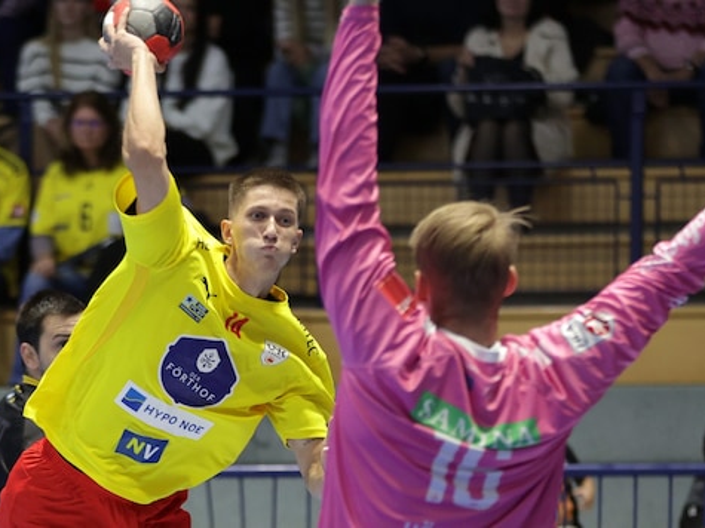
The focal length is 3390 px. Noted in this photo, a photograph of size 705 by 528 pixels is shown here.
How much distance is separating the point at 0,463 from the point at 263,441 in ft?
21.9

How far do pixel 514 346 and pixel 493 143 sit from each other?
470 inches

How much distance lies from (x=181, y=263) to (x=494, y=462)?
2821mm

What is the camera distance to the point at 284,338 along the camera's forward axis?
10233mm

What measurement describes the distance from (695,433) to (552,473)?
34.1ft

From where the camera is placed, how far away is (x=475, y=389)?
692cm

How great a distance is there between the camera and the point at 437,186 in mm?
19316

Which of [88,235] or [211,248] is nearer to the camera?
[211,248]

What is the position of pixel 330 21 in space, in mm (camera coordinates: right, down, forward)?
(-134, -1459, 20359)

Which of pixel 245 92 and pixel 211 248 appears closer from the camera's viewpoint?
pixel 211 248

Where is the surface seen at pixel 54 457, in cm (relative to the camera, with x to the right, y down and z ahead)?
(-90, 58, 1017)

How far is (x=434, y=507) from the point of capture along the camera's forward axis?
7.02m

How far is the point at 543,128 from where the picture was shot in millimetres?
19274

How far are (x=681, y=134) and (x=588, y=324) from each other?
44.0 feet

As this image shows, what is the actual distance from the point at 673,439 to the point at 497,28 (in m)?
3.01

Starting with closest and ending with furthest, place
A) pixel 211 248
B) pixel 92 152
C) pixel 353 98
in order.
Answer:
pixel 353 98, pixel 211 248, pixel 92 152

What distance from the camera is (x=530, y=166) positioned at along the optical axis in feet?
60.8

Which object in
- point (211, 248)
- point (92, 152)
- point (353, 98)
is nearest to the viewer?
point (353, 98)

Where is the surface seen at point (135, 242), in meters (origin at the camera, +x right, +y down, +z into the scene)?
(-0.57, -0.06, 8.83)

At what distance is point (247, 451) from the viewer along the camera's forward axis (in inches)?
701

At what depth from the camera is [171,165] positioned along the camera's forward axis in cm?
1910

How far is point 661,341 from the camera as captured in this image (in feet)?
59.7

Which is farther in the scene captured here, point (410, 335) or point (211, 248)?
point (211, 248)
